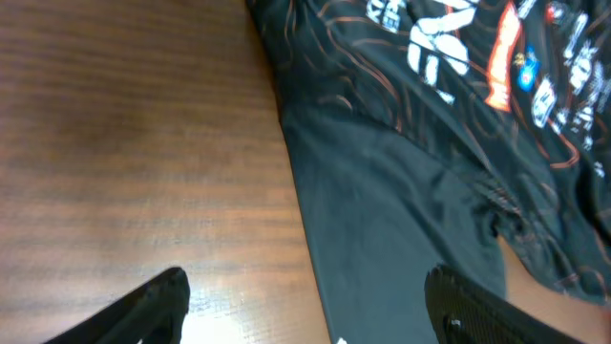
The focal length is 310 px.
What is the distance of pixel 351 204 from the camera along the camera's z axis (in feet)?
0.671

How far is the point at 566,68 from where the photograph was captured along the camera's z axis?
29.9 centimetres

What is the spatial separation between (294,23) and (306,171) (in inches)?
3.42

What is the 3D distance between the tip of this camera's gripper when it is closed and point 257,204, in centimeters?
8.6

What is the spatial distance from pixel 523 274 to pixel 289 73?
0.298 meters

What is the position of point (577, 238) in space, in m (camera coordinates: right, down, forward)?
(0.296, 0.072, 0.337)

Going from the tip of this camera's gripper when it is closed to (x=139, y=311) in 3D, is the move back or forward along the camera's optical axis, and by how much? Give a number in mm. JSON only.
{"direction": "back", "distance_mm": 27}

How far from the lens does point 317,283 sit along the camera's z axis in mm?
195

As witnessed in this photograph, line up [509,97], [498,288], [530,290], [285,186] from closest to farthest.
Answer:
1. [285,186]
2. [509,97]
3. [498,288]
4. [530,290]

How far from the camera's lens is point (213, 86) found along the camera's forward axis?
0.162 metres

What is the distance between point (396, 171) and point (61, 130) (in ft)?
0.631

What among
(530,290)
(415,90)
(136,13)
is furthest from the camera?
(530,290)

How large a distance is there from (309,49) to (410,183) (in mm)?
119

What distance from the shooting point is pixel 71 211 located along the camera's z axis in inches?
5.37

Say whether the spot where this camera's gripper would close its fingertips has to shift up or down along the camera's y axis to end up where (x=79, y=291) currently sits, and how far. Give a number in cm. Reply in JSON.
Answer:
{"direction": "down", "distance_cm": 2.0}

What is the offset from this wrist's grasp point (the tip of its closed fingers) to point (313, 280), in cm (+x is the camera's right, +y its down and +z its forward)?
(0.5, 3.4, 9.8)

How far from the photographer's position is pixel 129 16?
14.4 cm

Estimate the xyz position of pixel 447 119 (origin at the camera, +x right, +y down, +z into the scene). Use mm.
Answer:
(105, -39, 232)

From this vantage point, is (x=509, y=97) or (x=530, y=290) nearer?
(x=509, y=97)

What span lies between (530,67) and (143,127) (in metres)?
0.308

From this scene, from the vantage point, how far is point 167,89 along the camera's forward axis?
15.2 cm

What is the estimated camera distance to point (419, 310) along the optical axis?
23.6 centimetres

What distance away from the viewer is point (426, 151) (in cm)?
23.2

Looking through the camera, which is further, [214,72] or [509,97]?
[509,97]

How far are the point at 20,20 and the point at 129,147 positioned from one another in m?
0.064

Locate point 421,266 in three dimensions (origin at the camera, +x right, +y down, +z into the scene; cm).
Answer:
(8.7, 7.1, 23.6)

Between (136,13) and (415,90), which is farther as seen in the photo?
(415,90)
